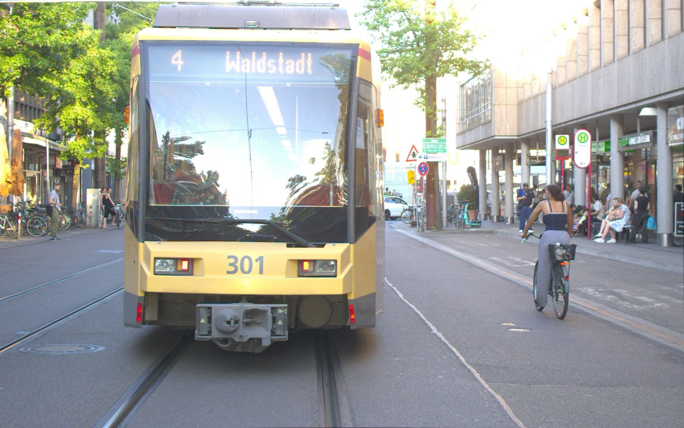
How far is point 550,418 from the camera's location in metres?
8.56

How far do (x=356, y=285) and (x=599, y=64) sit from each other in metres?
32.3

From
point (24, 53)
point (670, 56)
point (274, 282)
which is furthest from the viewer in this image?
point (24, 53)

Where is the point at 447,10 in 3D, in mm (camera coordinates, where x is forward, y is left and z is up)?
(51848, -4574, 8412)

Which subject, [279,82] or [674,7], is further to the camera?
[674,7]

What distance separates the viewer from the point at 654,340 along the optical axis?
45.5 ft

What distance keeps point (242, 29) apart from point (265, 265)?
2379 millimetres

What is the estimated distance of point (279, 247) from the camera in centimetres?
1017

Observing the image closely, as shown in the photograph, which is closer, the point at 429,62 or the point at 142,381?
the point at 142,381

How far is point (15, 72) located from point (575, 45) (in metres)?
20.2

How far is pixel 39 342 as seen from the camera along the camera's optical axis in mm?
12714

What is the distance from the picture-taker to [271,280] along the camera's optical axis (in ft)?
32.6

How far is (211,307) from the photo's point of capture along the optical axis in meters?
10.6

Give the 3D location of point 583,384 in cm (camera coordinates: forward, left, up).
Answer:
(1031, -206, -147)

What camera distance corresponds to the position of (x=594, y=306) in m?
18.0

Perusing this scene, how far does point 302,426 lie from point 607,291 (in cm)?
1321

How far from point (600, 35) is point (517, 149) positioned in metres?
17.0

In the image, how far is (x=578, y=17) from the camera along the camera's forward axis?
42.4m

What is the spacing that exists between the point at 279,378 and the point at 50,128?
4386 cm

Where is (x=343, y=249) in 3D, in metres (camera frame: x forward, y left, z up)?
(10.24, -0.03, -0.34)

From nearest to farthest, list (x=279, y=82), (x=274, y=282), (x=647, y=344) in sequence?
(x=274, y=282) < (x=279, y=82) < (x=647, y=344)

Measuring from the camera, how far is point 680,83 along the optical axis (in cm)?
3046

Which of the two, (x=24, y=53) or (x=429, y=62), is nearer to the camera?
(x=24, y=53)
